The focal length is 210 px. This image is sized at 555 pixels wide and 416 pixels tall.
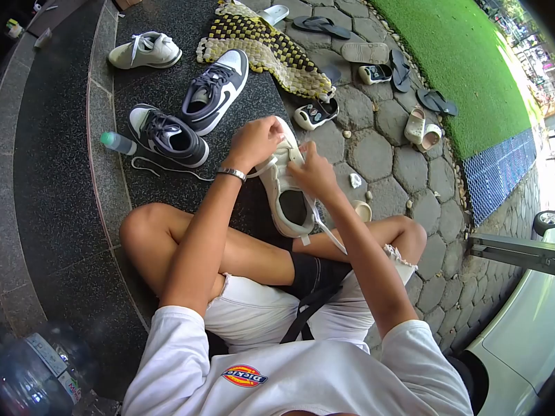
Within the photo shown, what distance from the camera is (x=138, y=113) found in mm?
445

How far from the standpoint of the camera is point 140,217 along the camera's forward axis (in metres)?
0.323

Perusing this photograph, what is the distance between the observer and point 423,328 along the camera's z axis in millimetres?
241

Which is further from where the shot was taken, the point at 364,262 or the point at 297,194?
the point at 297,194

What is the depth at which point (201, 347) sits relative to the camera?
0.224m

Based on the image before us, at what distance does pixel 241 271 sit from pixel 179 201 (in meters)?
0.263

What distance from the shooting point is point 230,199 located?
1.126 ft

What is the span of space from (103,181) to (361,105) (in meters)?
0.875

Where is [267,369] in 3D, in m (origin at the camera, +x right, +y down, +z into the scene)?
(-0.012, 0.233, 0.244)

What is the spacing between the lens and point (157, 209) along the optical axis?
0.345 meters

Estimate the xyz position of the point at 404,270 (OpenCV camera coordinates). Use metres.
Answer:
(0.305, 0.145, 0.431)

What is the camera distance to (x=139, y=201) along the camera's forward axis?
0.504 metres

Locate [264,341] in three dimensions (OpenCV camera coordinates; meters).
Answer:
(-0.025, 0.291, 0.400)

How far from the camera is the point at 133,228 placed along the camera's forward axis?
0.312m

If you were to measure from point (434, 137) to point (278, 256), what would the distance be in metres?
0.853

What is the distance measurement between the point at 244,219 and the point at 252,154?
21.2 cm

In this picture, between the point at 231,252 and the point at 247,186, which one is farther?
the point at 247,186

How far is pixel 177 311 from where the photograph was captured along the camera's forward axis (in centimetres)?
25.0

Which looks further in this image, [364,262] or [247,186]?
[247,186]

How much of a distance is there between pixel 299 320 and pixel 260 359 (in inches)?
4.67

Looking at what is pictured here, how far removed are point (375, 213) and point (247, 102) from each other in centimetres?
57.6
